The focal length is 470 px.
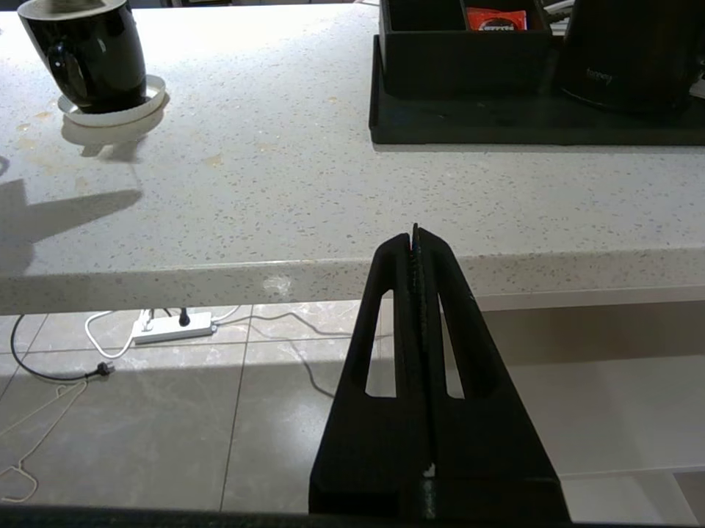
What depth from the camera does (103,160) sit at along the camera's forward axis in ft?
1.365

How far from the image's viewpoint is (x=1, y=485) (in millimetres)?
1150

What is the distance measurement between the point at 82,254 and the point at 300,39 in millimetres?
417

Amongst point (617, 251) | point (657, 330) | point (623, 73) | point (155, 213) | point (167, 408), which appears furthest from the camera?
point (167, 408)

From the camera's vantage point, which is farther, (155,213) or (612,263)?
(155,213)

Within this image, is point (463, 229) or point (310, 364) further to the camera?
point (310, 364)

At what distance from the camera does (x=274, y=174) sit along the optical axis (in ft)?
1.279

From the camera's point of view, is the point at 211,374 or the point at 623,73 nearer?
the point at 623,73

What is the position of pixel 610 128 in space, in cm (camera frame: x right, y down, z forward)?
(23.4, -12.3, 41.5)

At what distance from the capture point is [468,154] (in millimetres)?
400

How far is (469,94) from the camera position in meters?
0.472

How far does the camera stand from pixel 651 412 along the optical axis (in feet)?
2.085

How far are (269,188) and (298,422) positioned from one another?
97.4cm

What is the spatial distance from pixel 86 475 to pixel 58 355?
0.400 metres

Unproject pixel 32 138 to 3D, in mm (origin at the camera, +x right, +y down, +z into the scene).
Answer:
(-300, -118, 451)

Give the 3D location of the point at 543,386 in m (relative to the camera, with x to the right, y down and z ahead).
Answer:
(0.277, 0.178, 0.672)

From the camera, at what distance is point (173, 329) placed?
1423mm

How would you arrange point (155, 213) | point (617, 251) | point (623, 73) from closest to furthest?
point (617, 251)
point (155, 213)
point (623, 73)

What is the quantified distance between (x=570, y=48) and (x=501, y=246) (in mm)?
266

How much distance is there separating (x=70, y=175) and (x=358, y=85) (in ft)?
0.949

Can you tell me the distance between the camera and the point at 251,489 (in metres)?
1.121

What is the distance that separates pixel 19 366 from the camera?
137.0 centimetres

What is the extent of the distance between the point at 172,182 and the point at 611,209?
1.118ft
